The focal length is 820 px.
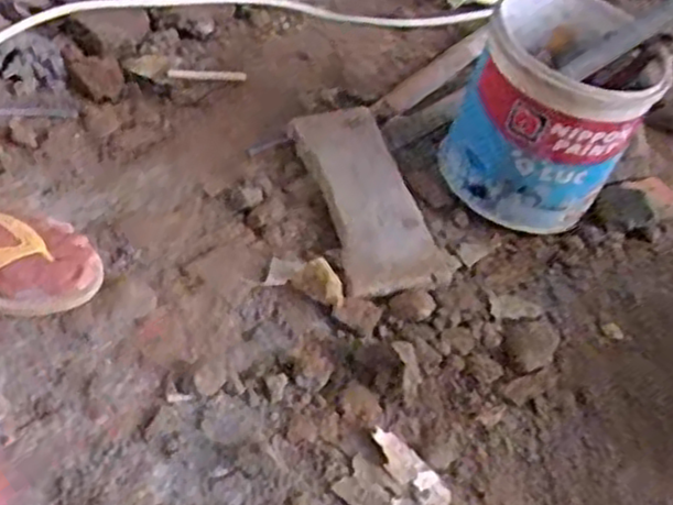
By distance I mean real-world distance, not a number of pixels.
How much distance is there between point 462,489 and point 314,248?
0.912 feet

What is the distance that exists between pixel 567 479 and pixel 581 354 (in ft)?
0.43

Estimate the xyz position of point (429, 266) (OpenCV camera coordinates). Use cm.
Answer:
(8.8, 1.4, 78.9)

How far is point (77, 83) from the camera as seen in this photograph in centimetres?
100.1

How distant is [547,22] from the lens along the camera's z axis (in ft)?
2.89

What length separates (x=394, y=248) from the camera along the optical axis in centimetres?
80.9

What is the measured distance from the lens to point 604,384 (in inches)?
28.36

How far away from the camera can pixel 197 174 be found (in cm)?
91.3

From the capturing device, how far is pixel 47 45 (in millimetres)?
1018

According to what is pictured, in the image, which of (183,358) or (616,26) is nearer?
(183,358)

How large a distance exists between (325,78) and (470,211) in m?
0.31

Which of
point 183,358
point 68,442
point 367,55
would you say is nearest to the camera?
point 68,442

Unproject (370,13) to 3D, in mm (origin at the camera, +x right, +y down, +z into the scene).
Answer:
(50, -352, 1213)

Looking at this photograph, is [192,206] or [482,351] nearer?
[482,351]

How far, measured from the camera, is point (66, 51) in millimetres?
1023

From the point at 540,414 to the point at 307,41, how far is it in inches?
25.09

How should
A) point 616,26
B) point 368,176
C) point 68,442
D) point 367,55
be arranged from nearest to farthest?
point 68,442 < point 616,26 < point 368,176 < point 367,55

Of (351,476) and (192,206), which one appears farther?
(192,206)

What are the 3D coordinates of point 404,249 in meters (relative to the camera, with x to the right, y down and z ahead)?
(0.067, -0.003, 0.807)

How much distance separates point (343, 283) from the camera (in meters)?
0.75

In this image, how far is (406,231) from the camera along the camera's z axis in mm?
819

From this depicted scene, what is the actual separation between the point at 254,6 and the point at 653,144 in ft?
1.91

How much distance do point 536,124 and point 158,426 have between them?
0.43 m
